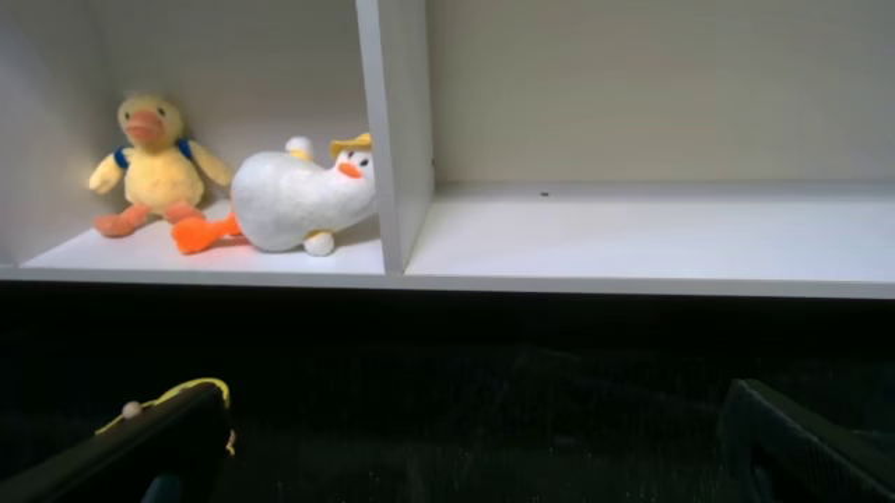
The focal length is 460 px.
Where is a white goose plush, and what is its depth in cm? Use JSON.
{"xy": [299, 200], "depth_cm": 33.1}
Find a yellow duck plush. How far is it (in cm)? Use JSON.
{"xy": [154, 162], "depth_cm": 41.4}
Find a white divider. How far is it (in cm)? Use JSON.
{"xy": [393, 62], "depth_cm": 28.9}
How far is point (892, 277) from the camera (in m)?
0.295
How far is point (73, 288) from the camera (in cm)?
49.9
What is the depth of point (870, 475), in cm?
6.3
